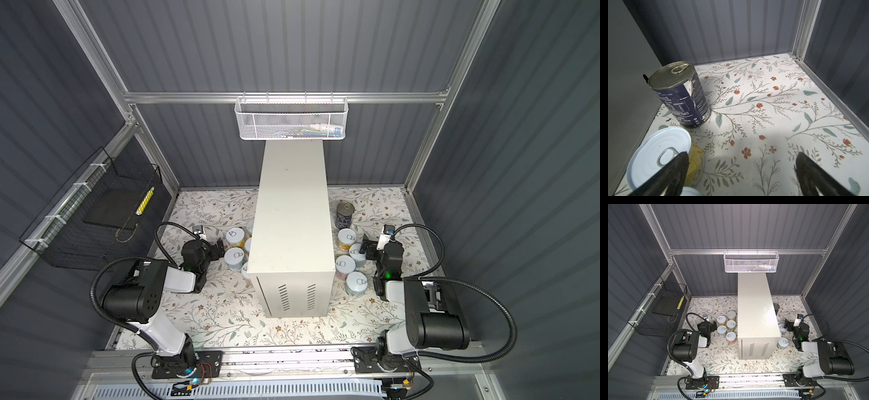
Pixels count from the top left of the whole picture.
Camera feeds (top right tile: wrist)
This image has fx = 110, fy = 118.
**How far off is the pale-yellow can @ (x=655, y=157) from the hand's fingertips (cm)? Digits only.**
12.2

**The gripper needs to line up with the taller dark-blue can @ (x=680, y=94); what side-to-side move does that take (cm)? Digits only. Positive means right.**
-9.5

